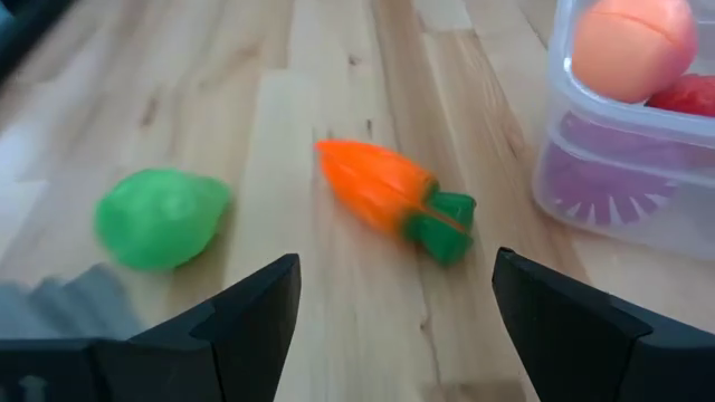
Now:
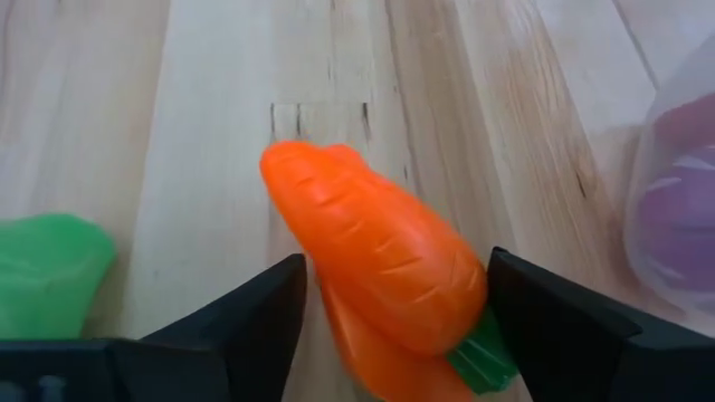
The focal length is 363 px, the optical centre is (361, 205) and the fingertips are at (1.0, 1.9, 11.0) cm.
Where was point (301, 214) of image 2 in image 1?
[331, 171]
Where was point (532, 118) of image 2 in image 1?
[478, 116]
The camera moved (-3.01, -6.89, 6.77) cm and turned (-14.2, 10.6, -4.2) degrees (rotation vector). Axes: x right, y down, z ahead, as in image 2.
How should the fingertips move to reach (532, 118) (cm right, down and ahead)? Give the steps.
Same point in image 1: (478, 116)
Lens distortion: small
Without the rotation = (478, 116) rotated by (14.2, -10.6, 4.2) degrees = (424, 26)
Parallax in x = 424 − 532 = -108 px
Pixels from centre = 424 − 361 = 63 px
Depth = (focal length × move right − pixels from centre × move ahead) / parallax = (363 × (-3.01) − 63 × 6.77) / (-108) = (-1092.63 − 426.51) / (-108) = -1519.14 / (-108) = 14.1 cm
Right of the camera = (x − centre x) × depth / focal length = (532 − 361) × 14.1 / 363 = 6.6 cm
Down from the camera = (y − centre y) × depth / focal length = (118 − 205) × 14.1 / 363 = -3.4 cm
From the fingertips = (right, down, depth) − fingertips = (6.6, -3.4, 14.1) − (1.0, 1.9, 11.0) = (5.6, -5.3, 3.1) cm
Would the fingertips close on that exact spot? no
